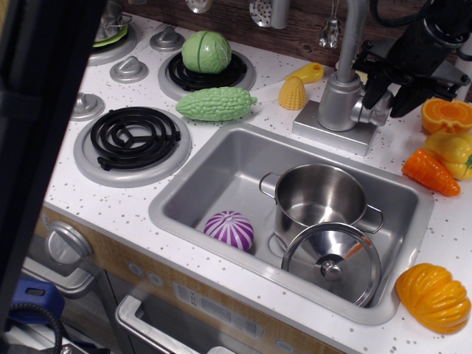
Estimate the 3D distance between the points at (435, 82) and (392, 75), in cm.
3.9
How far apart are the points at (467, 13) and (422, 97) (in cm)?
9.6
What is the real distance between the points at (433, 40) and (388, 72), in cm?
5.6
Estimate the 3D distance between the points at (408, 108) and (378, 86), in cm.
4.2
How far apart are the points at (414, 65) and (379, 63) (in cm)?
3.6
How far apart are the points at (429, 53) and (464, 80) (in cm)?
5.4
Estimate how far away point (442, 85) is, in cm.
42.4
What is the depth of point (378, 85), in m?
0.420
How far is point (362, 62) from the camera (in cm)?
41.7
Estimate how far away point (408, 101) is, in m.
0.431
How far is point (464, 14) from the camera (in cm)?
33.9
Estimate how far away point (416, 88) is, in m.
0.423
